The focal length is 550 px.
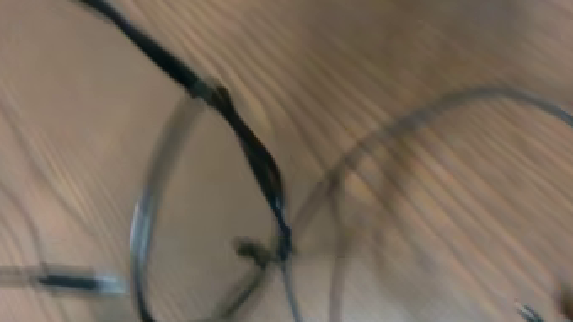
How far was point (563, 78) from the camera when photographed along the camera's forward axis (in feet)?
1.141

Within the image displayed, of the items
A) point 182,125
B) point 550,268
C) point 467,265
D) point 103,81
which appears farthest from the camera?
point 103,81

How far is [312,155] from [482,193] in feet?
0.450

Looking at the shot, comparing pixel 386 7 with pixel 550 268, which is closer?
pixel 550 268

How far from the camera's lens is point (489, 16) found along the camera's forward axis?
39.1 cm

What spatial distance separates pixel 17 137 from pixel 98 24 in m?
0.156

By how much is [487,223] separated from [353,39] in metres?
0.189

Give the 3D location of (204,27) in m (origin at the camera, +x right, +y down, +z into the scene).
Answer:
(-0.076, -0.125, 0.544)

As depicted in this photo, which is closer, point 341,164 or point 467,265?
point 467,265

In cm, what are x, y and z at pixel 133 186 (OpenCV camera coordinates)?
(-13.9, 2.5, 52.2)

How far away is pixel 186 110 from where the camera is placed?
51.9 centimetres

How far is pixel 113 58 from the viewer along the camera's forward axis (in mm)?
602

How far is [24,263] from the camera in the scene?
0.568 meters

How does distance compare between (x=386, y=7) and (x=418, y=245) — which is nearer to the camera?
(x=418, y=245)

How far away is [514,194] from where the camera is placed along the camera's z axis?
33.8cm

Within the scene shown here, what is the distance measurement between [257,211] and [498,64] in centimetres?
21.1

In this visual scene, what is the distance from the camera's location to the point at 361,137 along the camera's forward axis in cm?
41.2

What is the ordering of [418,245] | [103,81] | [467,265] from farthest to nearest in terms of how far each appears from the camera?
[103,81]
[418,245]
[467,265]

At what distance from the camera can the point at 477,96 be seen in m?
0.374

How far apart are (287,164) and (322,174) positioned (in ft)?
0.114

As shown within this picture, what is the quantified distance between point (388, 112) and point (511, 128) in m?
0.092

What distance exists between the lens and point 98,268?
510mm

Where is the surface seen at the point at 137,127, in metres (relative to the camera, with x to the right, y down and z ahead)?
(-0.141, -0.031, 0.546)
